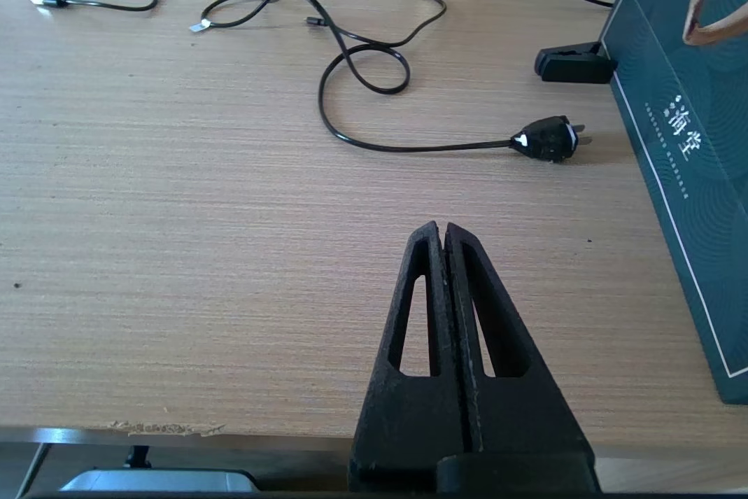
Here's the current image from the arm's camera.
Please tell me the depth of the black clip at [568, 64] as seen from the camera. Measure in inches. Return JSON.
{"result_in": 14.2}
Determine whether the black clip at [568, 64] is narrower than 0.5 inches. Return JSON.
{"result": false}
real length of the black clip at [568, 64] in inches? Return JSON.
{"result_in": 2.5}
